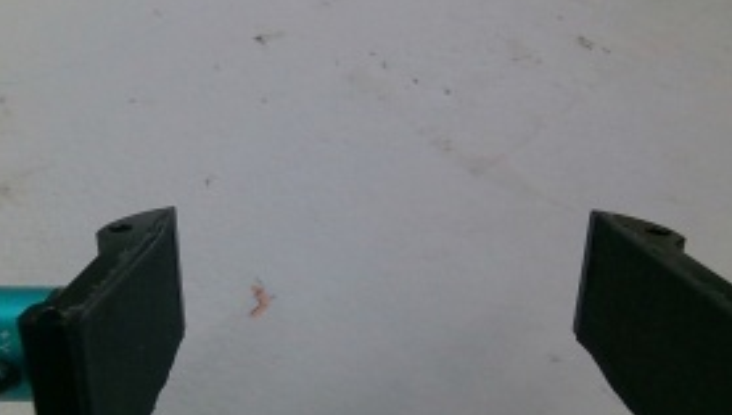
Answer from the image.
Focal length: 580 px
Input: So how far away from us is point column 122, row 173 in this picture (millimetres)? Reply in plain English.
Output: From the viewpoint of this photo, point column 122, row 173 is 206 millimetres away.
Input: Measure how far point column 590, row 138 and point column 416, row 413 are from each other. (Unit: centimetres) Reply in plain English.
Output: The actual distance between point column 590, row 138 and point column 416, row 413 is close to 13.1 centimetres.
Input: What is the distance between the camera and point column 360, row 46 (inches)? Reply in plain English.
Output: The distance from the camera to point column 360, row 46 is 10.3 inches.
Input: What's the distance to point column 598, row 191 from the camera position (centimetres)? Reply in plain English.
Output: The camera is separated from point column 598, row 191 by 20.9 centimetres.
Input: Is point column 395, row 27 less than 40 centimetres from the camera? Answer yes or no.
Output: Yes
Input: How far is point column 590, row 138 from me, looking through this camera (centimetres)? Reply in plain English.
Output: From the lens, point column 590, row 138 is about 22.7 centimetres away.
